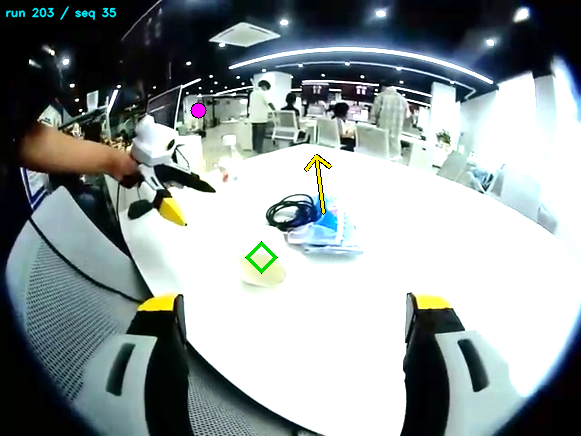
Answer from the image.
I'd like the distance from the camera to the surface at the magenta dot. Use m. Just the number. 4.813
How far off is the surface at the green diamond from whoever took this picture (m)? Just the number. 0.252
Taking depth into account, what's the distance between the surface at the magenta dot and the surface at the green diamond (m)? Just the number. 6.365
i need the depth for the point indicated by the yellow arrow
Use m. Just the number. 0.959
